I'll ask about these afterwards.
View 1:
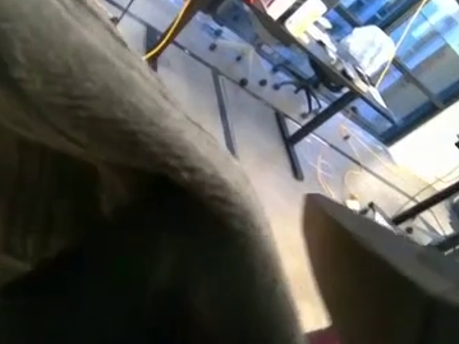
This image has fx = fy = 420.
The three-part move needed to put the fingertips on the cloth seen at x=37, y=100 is 3.3 centimeters left, 4.0 centimeters up and 3.9 centimeters back.
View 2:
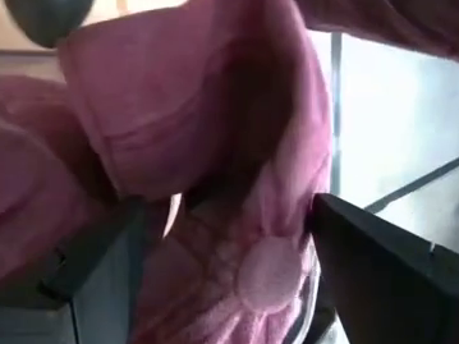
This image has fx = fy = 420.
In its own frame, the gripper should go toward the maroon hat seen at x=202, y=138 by 0.9 centimeters left and 1.6 centimeters up.
